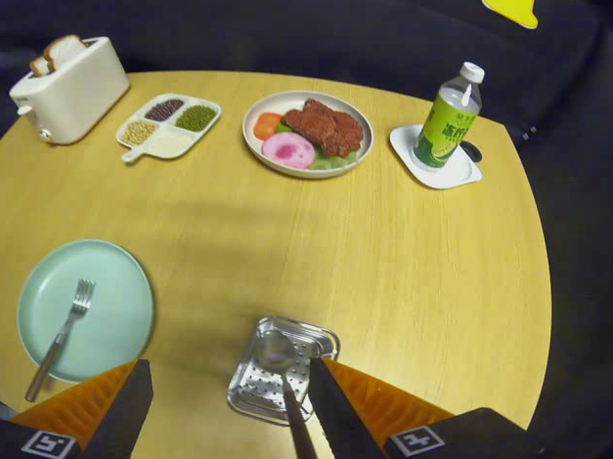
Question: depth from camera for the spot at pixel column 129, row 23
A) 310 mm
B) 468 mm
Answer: B

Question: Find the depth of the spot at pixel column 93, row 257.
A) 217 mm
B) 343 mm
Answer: B

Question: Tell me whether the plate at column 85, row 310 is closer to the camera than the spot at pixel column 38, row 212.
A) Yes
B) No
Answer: A

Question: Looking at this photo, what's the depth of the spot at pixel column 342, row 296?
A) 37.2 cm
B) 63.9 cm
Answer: A

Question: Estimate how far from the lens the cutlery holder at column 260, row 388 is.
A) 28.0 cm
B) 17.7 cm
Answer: A

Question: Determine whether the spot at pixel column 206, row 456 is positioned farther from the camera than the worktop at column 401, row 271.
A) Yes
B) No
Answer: B

